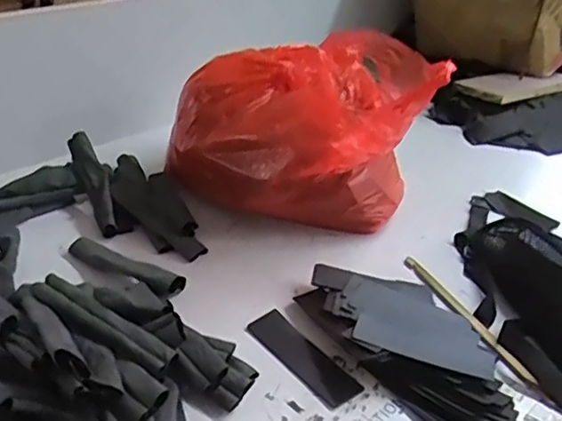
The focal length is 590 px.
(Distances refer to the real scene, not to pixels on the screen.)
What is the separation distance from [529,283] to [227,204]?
42.5 centimetres

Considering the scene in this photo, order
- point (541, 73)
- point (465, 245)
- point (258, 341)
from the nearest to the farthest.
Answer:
point (258, 341)
point (465, 245)
point (541, 73)

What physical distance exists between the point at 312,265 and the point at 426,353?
210 millimetres

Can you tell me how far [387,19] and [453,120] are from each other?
37.6 centimetres

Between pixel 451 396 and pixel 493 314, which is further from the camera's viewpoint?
pixel 493 314

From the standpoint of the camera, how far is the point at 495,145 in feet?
3.961

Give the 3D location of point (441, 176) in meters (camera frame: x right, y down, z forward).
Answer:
(0.344, -0.073, 1.272)

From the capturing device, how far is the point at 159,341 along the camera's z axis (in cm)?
59.1

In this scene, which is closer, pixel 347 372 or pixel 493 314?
pixel 347 372

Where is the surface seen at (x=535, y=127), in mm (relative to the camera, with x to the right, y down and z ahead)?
(526, -172, 1226)

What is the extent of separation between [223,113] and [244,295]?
252mm

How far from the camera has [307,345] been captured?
0.685m

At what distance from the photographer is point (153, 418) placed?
538 mm

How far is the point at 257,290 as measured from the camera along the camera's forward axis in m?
0.762

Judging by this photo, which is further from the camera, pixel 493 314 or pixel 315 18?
pixel 315 18

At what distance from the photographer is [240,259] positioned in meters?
0.811

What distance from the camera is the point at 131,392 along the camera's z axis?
54.0cm

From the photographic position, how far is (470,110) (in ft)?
4.011

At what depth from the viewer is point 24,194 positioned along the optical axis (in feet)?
2.757

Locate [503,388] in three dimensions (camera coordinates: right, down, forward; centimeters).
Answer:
(24.6, 19.7, 65.5)

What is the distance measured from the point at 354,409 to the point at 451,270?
0.971ft

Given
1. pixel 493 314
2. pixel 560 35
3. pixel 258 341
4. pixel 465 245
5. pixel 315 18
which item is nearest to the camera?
pixel 258 341

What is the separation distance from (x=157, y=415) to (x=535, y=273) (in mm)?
510
